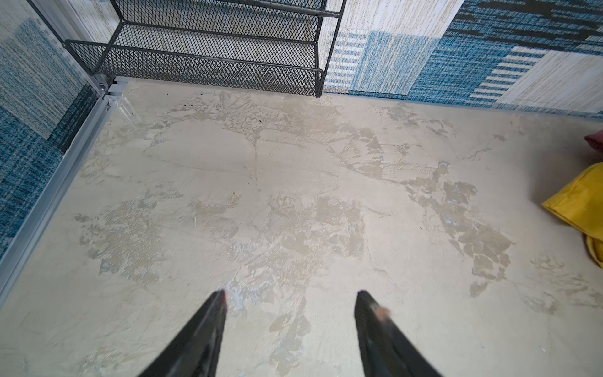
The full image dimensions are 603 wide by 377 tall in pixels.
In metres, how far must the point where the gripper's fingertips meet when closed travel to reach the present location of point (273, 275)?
0.190

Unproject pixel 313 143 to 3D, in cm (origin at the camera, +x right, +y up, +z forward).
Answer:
(4.0, 6.5, 37.6)

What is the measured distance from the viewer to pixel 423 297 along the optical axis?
0.276m

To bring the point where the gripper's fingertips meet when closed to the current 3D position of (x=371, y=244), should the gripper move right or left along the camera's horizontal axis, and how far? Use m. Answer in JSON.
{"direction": "right", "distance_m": 0.116}

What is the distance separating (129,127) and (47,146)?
0.133m

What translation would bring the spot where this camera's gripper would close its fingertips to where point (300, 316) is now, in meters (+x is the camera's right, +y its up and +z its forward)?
(0.012, -0.100, 0.160)

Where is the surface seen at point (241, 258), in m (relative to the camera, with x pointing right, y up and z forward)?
(-0.066, -0.093, 0.279)

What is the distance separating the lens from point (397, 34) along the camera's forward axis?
0.375m

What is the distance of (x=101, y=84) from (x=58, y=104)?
8.9 centimetres

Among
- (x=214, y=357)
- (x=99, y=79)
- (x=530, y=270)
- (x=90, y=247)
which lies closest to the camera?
(x=214, y=357)

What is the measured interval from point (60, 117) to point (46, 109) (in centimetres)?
2.5

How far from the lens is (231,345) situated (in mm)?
236

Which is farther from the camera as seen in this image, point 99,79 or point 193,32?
point 99,79

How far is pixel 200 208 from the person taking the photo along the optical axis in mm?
305

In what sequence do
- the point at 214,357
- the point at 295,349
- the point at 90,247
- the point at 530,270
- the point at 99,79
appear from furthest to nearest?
the point at 99,79 > the point at 530,270 > the point at 90,247 > the point at 295,349 > the point at 214,357

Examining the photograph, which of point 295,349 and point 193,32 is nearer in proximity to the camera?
point 295,349

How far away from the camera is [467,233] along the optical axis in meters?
0.322

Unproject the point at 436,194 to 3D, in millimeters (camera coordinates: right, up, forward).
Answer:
(242, -19, 350)

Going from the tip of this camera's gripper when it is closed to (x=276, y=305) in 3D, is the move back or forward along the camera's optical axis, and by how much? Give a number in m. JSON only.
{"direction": "forward", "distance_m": 0.163}

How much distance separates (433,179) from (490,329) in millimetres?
202

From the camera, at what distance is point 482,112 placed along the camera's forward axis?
0.454 meters

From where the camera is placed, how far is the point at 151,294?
25.2cm

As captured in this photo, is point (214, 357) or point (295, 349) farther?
point (295, 349)

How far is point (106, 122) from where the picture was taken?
360 millimetres

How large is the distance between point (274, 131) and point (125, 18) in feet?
0.943

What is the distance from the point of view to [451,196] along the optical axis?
0.351 meters

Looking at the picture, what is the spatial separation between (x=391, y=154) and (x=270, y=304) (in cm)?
30.3
